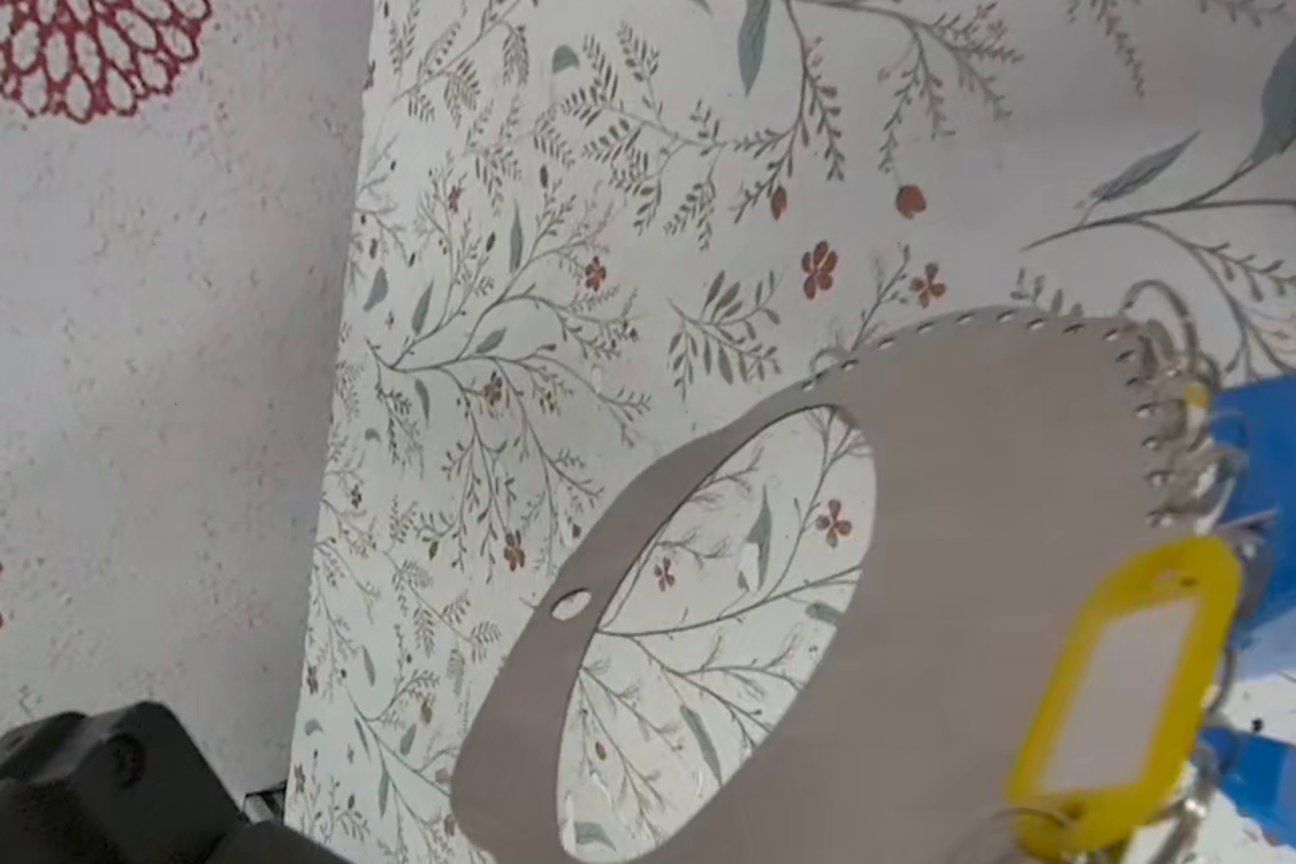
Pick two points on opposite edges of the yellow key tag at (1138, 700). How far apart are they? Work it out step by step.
Physical size: about 1.8 cm
Edges: (1057, 668), (1200, 725)
Size in pixels = sqrt((1200 - 1057)^2 + (725 - 668)^2) = 154 px
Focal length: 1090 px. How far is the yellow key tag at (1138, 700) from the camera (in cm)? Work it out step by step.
Depth = focal length * physical size / size in pixels = 1090 * 1.8 / 154 = 12.7 cm
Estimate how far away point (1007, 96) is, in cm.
30.7
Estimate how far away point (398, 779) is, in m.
0.592
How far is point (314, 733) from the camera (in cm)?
68.3
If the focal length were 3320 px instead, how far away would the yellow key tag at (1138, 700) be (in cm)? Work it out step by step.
Depth = focal length * physical size / size in pixels = 3320 * 1.8 / 154 = 38.8 cm
